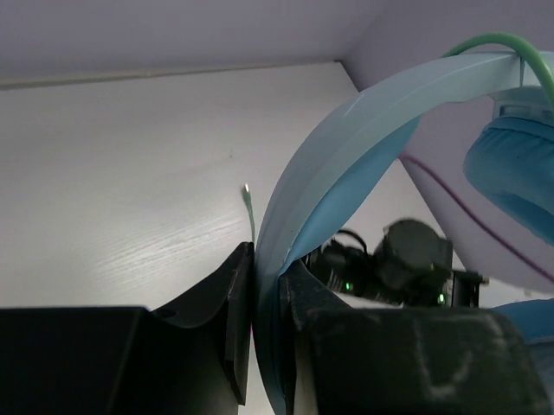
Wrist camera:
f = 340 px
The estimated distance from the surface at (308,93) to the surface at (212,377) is 822 millimeters.
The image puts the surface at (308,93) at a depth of 815 millimeters.
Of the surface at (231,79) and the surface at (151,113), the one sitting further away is the surface at (231,79).
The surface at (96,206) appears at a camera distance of 496 millimeters.
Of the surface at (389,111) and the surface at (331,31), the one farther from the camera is the surface at (331,31).
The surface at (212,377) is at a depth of 61 millimeters.
